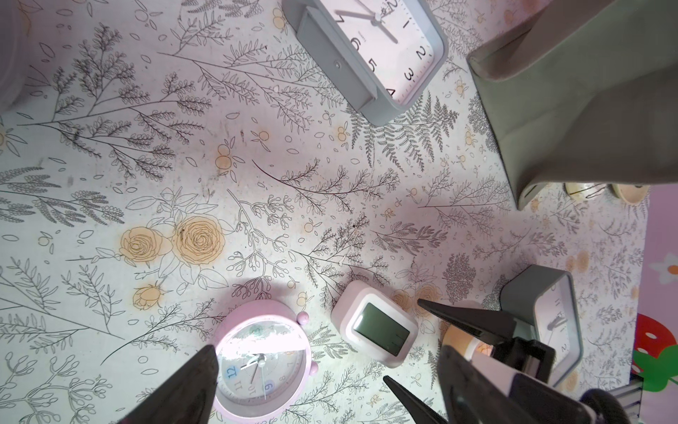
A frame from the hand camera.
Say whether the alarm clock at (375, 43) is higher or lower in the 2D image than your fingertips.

Higher.

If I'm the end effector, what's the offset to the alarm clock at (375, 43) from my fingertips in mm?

41 millimeters right, 125 millimeters up and 202 millimeters forward.

